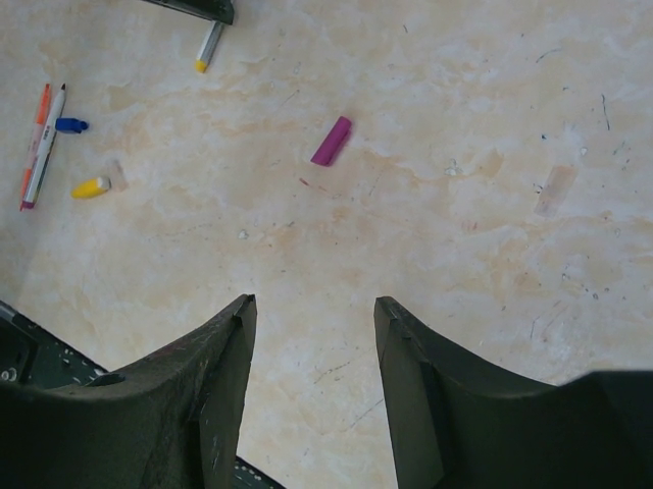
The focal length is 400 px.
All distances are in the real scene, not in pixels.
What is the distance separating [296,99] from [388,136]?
3.36 inches

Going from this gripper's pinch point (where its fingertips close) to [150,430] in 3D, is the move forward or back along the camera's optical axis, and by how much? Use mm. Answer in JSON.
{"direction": "back", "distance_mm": 92}

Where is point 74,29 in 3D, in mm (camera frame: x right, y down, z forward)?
(-267, -233, 420)

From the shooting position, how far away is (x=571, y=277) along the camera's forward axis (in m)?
0.253

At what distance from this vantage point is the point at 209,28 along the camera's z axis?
1.164 ft

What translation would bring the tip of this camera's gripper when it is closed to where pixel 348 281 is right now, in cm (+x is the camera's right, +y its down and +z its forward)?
(2.0, 0.5, 15.0)

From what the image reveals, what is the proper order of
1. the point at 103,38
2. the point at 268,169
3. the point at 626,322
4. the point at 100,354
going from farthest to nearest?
the point at 103,38 → the point at 100,354 → the point at 268,169 → the point at 626,322

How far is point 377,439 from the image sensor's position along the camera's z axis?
0.281m

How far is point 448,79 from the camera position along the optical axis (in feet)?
0.953

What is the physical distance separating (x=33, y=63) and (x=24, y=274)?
9.17 inches

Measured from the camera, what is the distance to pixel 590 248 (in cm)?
25.1

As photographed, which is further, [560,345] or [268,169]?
[268,169]

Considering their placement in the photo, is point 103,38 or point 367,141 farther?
point 103,38

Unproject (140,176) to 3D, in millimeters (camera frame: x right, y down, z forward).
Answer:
(-174, -67, 373)

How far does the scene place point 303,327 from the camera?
307 millimetres

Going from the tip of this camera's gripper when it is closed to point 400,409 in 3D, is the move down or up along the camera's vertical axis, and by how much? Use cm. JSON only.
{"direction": "down", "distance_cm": 2.2}

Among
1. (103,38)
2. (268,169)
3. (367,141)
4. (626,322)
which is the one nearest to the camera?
(626,322)

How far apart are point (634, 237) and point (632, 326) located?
54 millimetres

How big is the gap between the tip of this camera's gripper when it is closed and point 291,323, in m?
0.168

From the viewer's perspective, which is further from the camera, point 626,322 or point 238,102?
point 238,102

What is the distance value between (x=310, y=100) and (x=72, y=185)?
0.261 m

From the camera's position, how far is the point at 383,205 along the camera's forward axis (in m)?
0.297

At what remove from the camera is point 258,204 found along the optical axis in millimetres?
330

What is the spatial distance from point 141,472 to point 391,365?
0.240ft

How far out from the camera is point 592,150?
25.6 cm

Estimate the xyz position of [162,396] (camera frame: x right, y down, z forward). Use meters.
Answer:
(-0.026, 0.023, 0.062)

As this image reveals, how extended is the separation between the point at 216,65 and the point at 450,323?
0.970 feet
